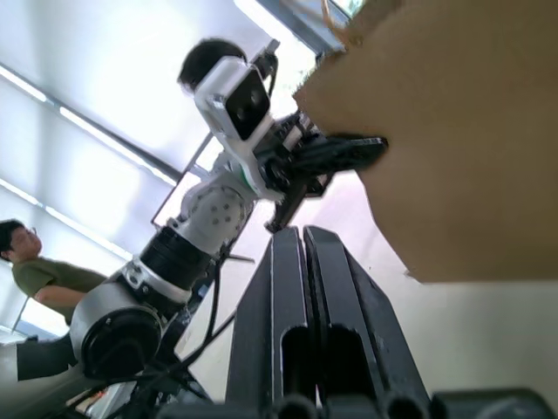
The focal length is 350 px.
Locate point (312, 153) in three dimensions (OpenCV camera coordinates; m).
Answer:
(0.025, -0.038, 0.228)

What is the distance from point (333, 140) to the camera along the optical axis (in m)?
0.205

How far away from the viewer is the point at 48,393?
0.848 feet

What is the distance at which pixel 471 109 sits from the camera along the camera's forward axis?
0.437 feet

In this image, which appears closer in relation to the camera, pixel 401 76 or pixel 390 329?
pixel 390 329

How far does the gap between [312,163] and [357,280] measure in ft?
0.538

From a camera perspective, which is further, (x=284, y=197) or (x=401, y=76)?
(x=284, y=197)

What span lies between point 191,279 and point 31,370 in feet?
0.451

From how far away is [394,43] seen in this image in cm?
13.4

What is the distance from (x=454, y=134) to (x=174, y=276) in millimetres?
235

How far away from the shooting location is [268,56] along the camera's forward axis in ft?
0.812

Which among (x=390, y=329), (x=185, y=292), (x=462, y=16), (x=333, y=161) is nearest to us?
(x=390, y=329)

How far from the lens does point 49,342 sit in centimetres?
28.5

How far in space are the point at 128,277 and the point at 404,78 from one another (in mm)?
260

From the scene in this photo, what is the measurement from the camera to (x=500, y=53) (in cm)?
11.1

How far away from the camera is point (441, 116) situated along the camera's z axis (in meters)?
0.145

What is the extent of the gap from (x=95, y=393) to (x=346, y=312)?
11.74 inches

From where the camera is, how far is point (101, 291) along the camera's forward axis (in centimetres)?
28.5

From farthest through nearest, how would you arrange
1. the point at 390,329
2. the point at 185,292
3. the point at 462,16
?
the point at 185,292 → the point at 462,16 → the point at 390,329

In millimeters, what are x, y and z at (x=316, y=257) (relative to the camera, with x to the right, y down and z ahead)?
(9, 10, 75)

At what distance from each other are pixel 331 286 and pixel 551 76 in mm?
99

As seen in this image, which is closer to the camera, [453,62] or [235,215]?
[453,62]

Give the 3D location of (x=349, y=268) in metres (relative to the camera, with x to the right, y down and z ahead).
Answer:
(0.016, 0.012, 0.074)
